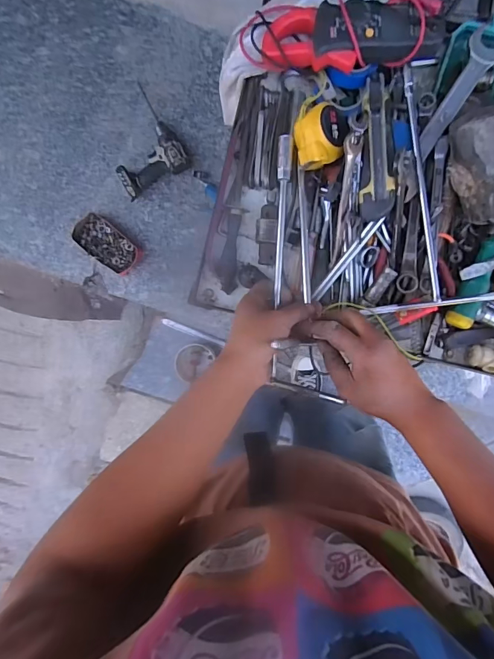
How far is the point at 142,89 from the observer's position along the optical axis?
3.728 feet

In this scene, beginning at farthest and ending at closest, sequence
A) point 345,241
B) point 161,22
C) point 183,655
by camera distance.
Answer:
1. point 161,22
2. point 345,241
3. point 183,655

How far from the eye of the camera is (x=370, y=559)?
0.881 feet

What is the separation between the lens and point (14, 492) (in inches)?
64.17

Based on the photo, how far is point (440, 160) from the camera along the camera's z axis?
0.467m

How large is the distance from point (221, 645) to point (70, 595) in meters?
0.145

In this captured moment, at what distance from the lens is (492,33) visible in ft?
1.450

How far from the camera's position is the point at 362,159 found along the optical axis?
44.8cm

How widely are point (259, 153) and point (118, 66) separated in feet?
2.972

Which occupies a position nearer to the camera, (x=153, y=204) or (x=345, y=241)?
(x=345, y=241)

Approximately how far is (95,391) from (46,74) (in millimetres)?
968

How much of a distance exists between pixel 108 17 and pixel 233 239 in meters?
1.014

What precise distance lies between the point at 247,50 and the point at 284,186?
0.151m

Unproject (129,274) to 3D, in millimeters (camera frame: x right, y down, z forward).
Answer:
(-339, -160, 1197)

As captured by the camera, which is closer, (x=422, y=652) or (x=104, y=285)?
(x=422, y=652)

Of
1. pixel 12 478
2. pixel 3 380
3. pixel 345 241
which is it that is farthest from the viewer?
pixel 12 478

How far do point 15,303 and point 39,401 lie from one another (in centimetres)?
35.5

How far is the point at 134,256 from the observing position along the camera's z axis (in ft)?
3.881

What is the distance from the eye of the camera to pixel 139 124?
45.44 inches

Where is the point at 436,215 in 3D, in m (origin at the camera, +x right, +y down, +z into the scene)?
(0.212, -0.127, 0.447)

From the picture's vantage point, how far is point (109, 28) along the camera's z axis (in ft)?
3.645

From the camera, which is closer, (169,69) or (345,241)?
(345,241)

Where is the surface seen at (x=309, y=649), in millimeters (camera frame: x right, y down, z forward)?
(33, 166, 213)
